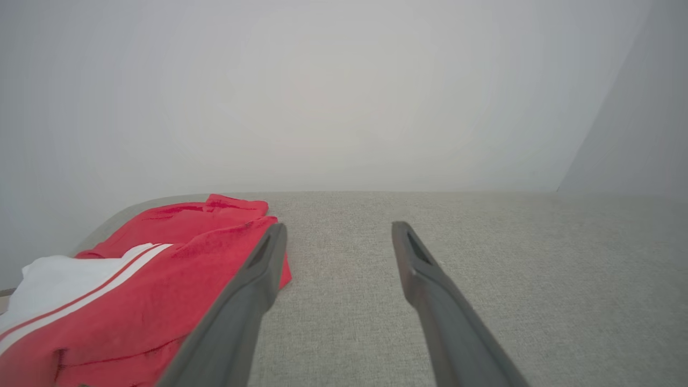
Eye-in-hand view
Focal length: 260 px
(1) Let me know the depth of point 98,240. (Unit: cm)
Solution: Along the camera's viewing axis, point 98,240 is 33.8 centimeters out.
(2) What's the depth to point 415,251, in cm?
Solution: Point 415,251 sits 8.6 centimeters from the camera.
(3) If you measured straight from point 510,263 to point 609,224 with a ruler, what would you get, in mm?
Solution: As the crow flies, point 510,263 to point 609,224 is 200 millimeters.
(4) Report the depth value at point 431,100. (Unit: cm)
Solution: In camera coordinates, point 431,100 has a depth of 54.4 centimeters.
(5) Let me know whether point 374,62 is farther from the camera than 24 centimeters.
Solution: Yes
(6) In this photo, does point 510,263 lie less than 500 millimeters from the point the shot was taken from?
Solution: Yes
